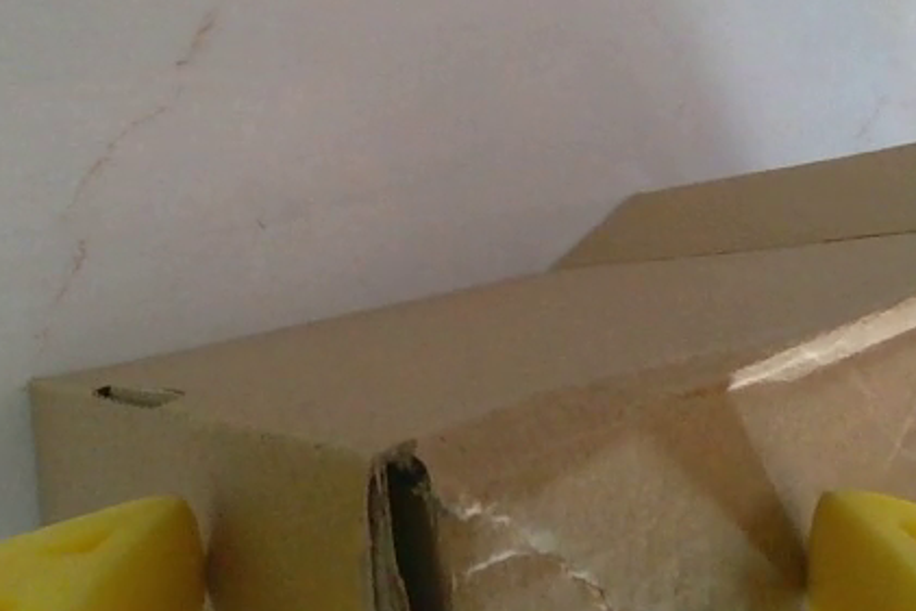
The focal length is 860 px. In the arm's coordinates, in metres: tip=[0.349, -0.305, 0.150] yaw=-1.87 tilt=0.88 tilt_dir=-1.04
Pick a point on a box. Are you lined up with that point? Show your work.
Box: at (503, 514)
Spot straight below the gripper: (502, 538)
Gap right in the picture: about -0.014 m
Gap up in the picture: about 0.006 m
Picture right, in the arm's axes = (cos(yaw), sin(yaw)) = (cos(-1.87), sin(-1.87)) = (-0.295, -0.956)
Picture up, in the arm's axes = (-sin(yaw), cos(yaw)) = (0.956, -0.295)
Move = gap right * picture right + gap up * picture up = -0.014 * (-0.295, -0.956) + 0.006 * (0.956, -0.295) = (0.010, 0.012) m
Target = tip + move = (0.349, -0.305) + (0.010, 0.012) = (0.359, -0.293) m
Length of the move = sqrt(0.010^2 + 0.012^2) = 0.016 m
Lined up (within 0.02 m)? 0.016 < 0.02, so yes
